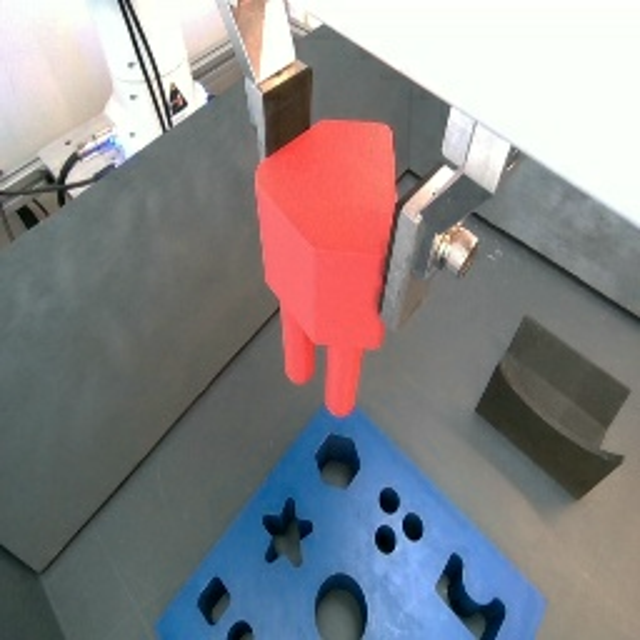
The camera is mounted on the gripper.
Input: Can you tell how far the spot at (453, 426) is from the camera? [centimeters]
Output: about 44.4 centimeters
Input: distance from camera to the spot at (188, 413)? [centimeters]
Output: about 46.0 centimeters
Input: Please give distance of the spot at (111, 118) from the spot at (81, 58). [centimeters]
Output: about 30.6 centimeters
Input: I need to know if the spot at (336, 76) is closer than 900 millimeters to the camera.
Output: yes
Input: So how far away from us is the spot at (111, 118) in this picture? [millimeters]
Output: about 609 millimeters
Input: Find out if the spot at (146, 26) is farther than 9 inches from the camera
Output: yes
